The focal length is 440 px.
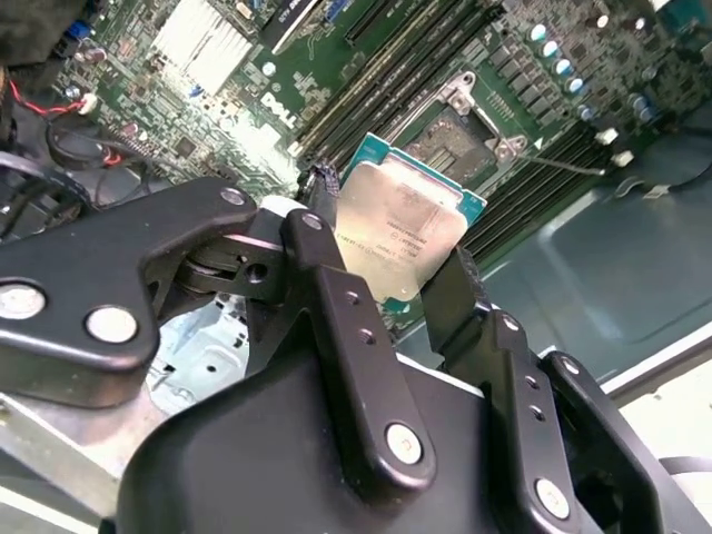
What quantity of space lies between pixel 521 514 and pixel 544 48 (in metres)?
0.270

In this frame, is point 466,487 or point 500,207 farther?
point 500,207

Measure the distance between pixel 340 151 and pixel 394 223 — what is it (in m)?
0.165

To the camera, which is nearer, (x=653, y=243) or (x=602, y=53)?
(x=653, y=243)

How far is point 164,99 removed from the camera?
28.4cm

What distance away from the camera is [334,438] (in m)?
0.067

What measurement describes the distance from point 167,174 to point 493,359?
0.906ft

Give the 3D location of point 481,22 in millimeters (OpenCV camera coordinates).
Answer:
(75, -142, 258)

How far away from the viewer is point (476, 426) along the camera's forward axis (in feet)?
0.283

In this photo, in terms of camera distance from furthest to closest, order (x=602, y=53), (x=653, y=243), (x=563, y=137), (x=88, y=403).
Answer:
(x=563, y=137)
(x=602, y=53)
(x=653, y=243)
(x=88, y=403)

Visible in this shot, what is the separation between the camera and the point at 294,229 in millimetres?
108

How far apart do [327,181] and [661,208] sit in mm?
223

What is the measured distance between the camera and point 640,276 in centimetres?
23.8

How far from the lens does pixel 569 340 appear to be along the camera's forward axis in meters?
0.244

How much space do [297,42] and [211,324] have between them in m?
0.180

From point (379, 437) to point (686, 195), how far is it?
27.2 cm

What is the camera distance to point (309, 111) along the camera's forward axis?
0.940 ft

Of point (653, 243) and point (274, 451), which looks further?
point (653, 243)

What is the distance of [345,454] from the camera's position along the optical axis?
2.52 inches

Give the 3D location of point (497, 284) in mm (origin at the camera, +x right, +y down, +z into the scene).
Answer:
(105, 15, 324)

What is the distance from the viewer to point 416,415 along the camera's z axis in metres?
0.070

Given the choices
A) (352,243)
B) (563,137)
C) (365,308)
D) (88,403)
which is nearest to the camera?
(88,403)

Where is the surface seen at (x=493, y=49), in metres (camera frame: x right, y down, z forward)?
(0.084, -0.130, 0.266)
